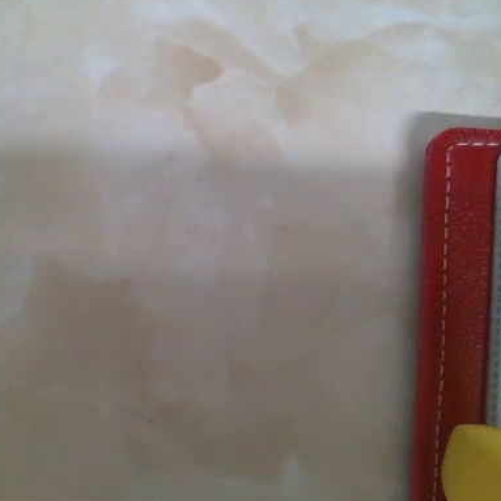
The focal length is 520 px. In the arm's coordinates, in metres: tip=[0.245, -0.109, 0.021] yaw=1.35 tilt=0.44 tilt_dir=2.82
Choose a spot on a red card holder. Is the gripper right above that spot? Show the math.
Red card holder: pixel (462, 157)
Spot straight below the gripper: (186, 425)
Offset right in the image ≈ 0.053 m
Offset up in the image ≈ 0.054 m
Image right, in the arm's axes = (cos(yaw), sin(yaw)) = (cos(1.35), sin(1.35)) = (0.219, 0.976)
Image up, in the arm's axes = (-sin(yaw), cos(yaw)) = (-0.976, 0.219)
Move = offset right × image right + offset up × image up = 0.053 × (0.219, 0.976) + 0.054 × (-0.976, 0.219) = (-0.041, 0.064) m
Goal = tip + move = (0.245, -0.109) + (-0.041, 0.064) = (0.204, -0.045) m
Distance to move = √((-0.041)² + 0.064²) = 0.076 m
Lined up (within 0.02 m)? 0.076 ≥ 0.02, so no
